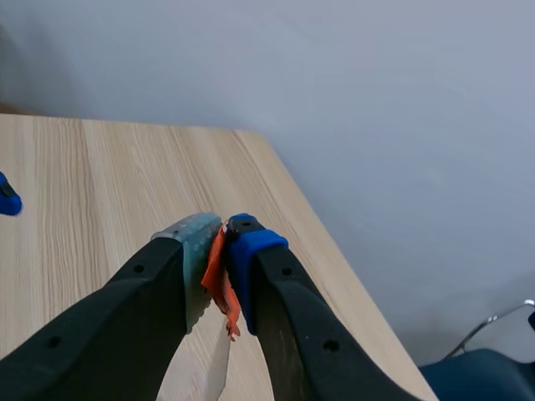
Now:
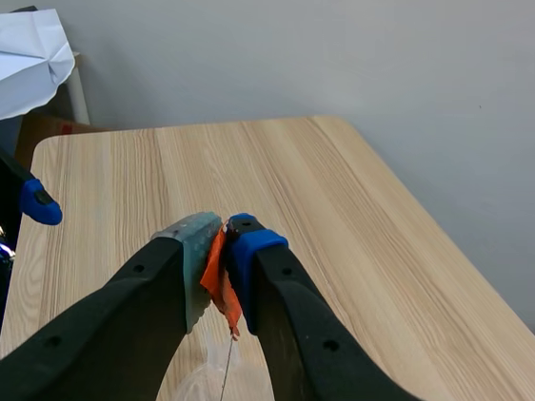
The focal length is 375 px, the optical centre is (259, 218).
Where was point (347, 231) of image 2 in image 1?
hidden
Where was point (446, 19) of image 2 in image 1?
[355, 68]
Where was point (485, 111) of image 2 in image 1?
[377, 148]
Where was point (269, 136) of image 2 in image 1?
[195, 143]
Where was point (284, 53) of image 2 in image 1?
[215, 68]
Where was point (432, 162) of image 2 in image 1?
[332, 184]
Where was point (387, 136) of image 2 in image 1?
[298, 157]
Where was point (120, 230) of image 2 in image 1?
[43, 219]
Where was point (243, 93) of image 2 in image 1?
[172, 97]
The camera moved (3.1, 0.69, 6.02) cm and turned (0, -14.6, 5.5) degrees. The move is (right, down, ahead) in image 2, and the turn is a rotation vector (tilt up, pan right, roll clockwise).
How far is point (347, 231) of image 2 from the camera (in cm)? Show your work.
Match in image 1: hidden, so can't triangulate
Depth: about 54.6 cm
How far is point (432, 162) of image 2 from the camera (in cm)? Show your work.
Match in image 1: (332, 184)
Lens distortion: small
Corrected for the turn = (332, 184) rotated by (0, 14.6, -5.5) degrees = (435, 169)
Disparity in y = 169 - 162 = 7 px, too small to triangulate
Depth: about 79.9 cm
